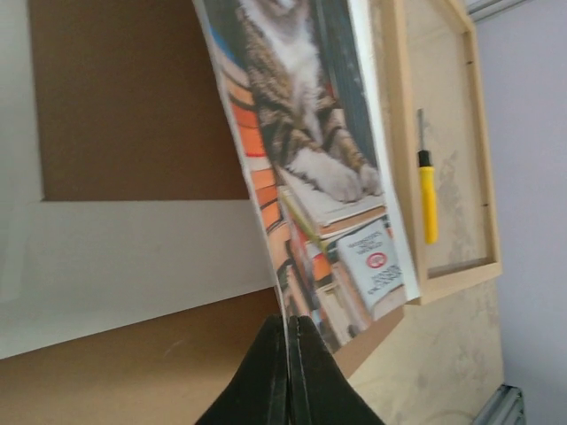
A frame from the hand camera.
**Question:** What distance is point (453, 144) from the camera at?
**Answer:** 48.4 cm.

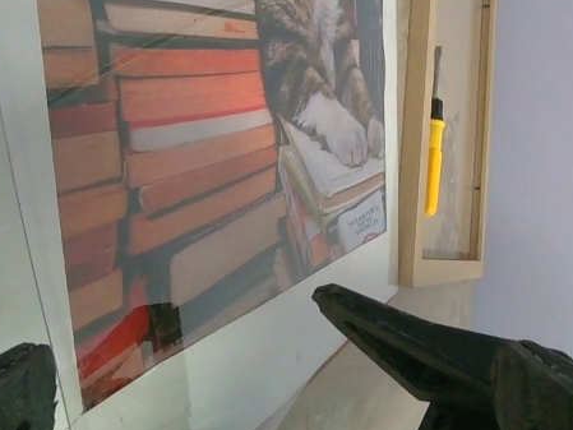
**Question:** What distance is point (346, 429) from the camera at?
**Answer:** 30.8 cm.

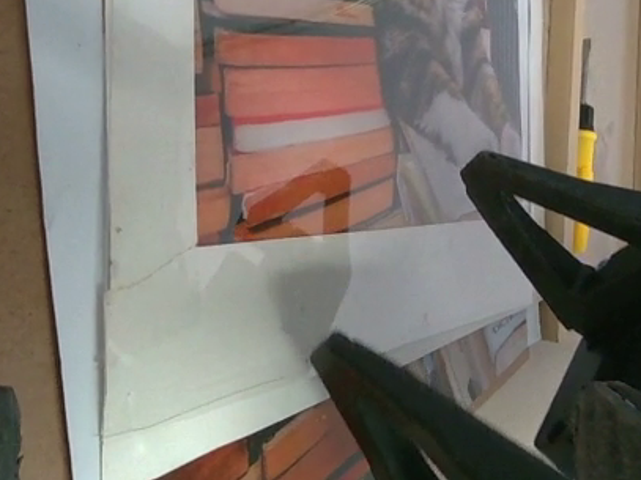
**Question:** What distance is point (407, 454) from the camera at?
**Answer:** 16.3 cm.

